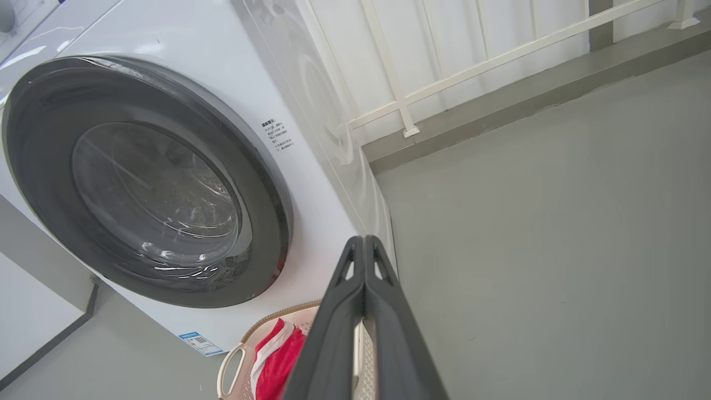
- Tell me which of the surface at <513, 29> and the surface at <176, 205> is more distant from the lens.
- The surface at <513, 29> is deeper.
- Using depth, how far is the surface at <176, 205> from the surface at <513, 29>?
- It comes to 1.411 m.
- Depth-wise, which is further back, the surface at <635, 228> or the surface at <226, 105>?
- The surface at <635, 228> is further.
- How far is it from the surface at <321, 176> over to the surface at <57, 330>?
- My estimate is 1.980 m.
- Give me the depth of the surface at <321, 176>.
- That's 0.439 m.
